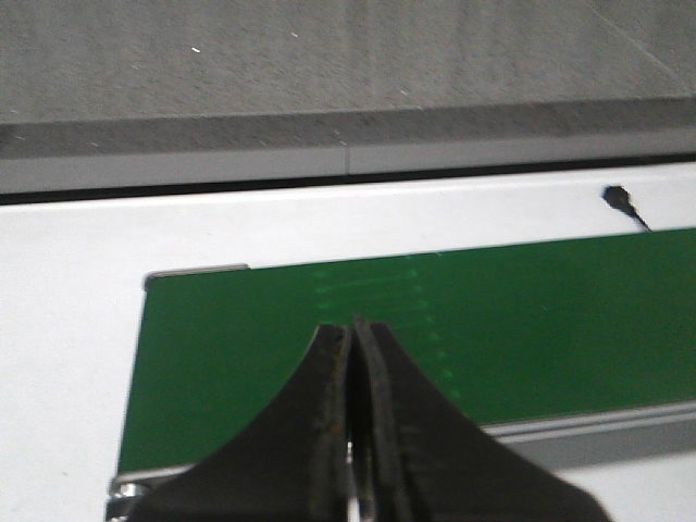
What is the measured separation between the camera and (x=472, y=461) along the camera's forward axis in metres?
0.07

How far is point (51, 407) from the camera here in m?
0.41

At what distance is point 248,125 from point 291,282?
0.677 feet

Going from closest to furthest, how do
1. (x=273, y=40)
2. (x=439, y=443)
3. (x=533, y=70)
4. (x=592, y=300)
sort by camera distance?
(x=439, y=443), (x=592, y=300), (x=533, y=70), (x=273, y=40)

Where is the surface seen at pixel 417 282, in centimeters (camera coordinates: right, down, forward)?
(5.2, 3.5, 41.0)

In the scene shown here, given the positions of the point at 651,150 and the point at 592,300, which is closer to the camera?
the point at 592,300

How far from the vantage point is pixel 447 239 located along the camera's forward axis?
0.54m

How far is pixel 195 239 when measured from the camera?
540 mm

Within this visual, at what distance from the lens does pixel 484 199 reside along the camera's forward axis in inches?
23.32

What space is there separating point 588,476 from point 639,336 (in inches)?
4.07

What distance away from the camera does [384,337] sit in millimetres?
110

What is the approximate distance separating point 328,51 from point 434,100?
161 millimetres

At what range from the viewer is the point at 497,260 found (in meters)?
0.42

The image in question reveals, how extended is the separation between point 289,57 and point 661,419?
1.673 feet

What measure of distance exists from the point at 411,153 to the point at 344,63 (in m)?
0.13

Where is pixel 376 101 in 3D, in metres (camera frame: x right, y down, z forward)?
(0.029, -0.140, 0.554)

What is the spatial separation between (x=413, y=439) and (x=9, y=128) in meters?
0.58

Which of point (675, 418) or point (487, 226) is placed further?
point (487, 226)

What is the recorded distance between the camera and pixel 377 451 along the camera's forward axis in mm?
76

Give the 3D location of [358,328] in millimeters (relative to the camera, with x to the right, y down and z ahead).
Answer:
(2, 20, 115)

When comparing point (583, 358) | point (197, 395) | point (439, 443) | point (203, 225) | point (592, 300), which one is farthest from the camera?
point (203, 225)

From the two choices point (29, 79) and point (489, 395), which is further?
point (29, 79)

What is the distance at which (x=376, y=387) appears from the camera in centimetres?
8.9
